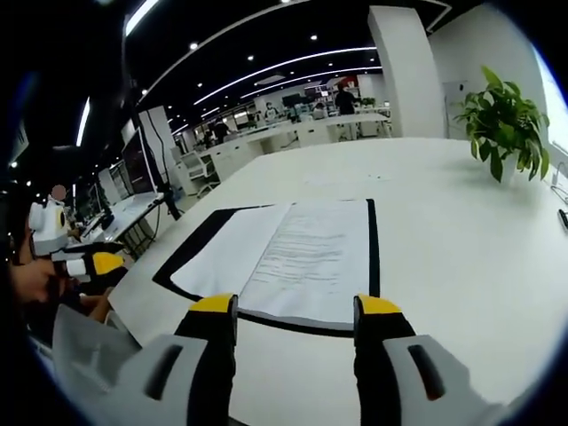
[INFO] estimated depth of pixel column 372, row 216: 0.36 m.
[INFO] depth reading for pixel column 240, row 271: 0.31 m.
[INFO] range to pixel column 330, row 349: 0.17 m.
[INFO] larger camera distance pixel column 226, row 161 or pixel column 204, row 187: Pixel column 204, row 187.
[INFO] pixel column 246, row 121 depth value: 5.41 m.
